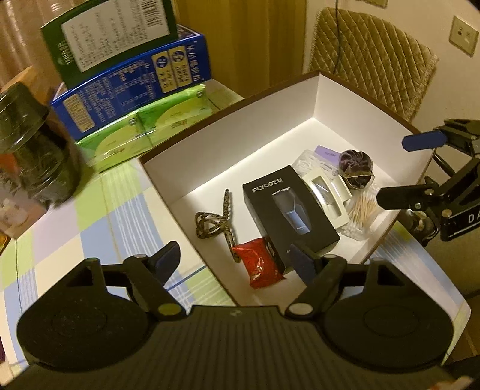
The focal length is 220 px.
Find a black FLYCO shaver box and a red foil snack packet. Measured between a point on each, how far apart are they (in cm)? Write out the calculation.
Black FLYCO shaver box: pixel (287, 214), depth ≈ 26.8 cm
Red foil snack packet: pixel (262, 270), depth ≈ 24.6 cm
Gap in the image plane ≈ 7.0 cm
Depth gap = 26.8 - 24.6 = 2.2 cm
Total distance = sqrt(gap in the image plane^2 + depth gap^2) = sqrt(7.0^2 + 2.2^2) = 7.3 cm
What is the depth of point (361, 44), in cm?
49.0
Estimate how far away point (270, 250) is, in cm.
26.4
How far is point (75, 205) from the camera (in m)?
0.361
